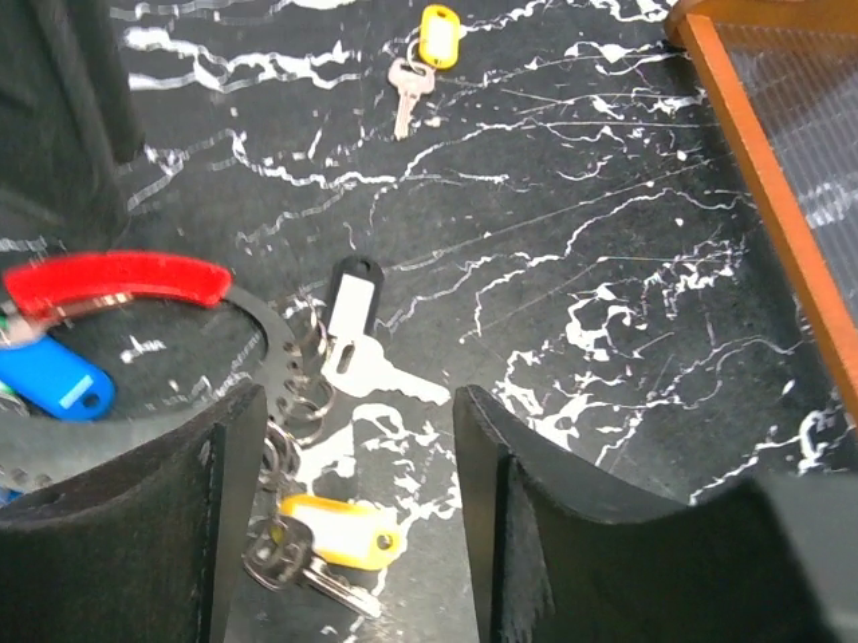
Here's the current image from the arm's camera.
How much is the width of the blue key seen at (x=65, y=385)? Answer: 2 cm
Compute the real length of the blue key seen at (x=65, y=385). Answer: 4 cm
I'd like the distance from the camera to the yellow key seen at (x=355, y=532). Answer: 22 cm
